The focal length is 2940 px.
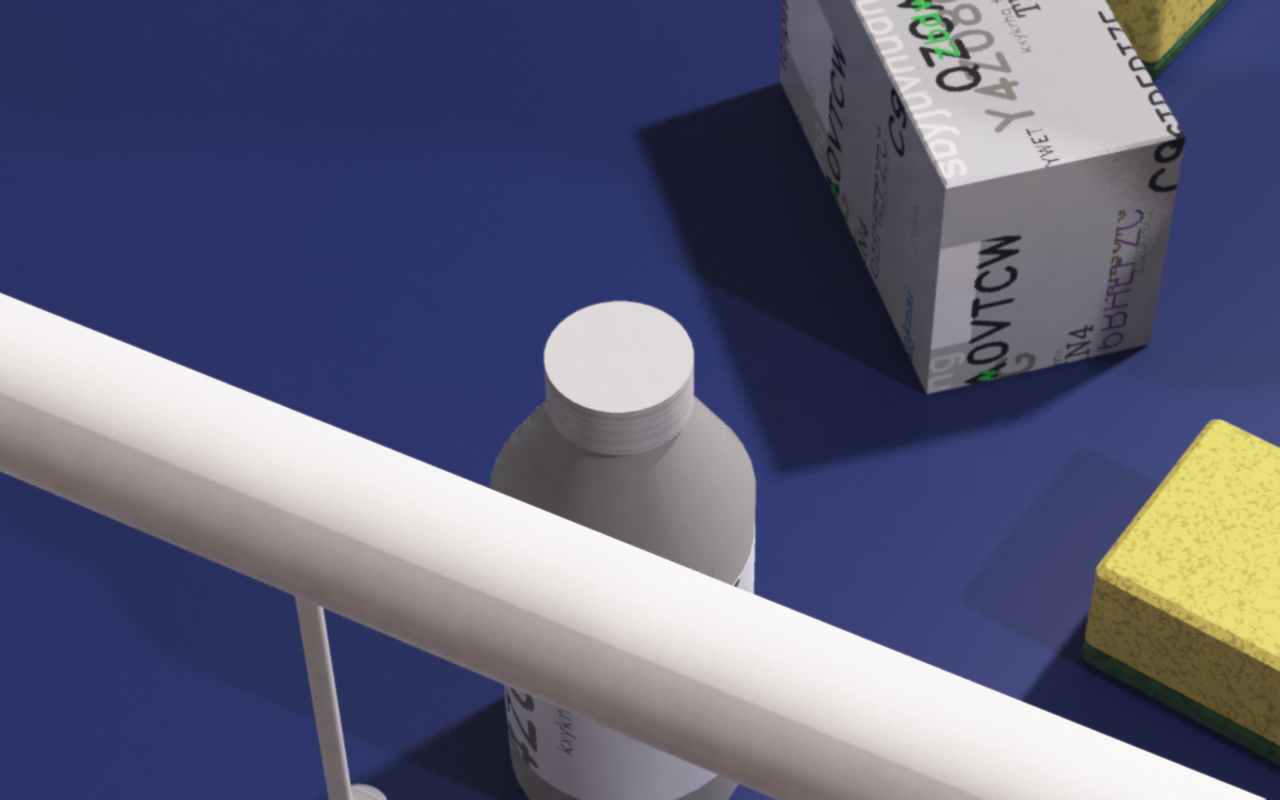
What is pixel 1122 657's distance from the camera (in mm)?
693

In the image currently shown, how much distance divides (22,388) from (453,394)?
32.4 cm

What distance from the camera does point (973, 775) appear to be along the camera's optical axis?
0.394 m

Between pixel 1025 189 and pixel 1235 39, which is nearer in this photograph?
pixel 1025 189

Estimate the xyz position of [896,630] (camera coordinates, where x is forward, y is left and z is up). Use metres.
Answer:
(0.711, -0.062, -0.056)

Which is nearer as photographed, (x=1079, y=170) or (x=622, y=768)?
(x=622, y=768)

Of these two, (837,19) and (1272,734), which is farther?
(837,19)

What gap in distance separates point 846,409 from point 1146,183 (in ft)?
0.318

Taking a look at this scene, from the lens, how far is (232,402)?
0.438m

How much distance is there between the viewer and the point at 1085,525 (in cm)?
73.2

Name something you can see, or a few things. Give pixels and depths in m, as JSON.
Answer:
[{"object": "box", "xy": [991, 173], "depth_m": 0.706}]

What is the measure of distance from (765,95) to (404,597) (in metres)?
0.436

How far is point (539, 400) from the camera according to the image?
0.761 meters

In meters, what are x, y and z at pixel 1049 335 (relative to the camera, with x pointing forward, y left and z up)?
(0.756, -0.105, 0.017)

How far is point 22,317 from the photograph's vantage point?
451 mm

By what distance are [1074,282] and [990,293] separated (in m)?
0.023

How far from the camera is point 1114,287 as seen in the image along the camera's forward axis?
2.458ft

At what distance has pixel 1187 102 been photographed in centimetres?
83.2
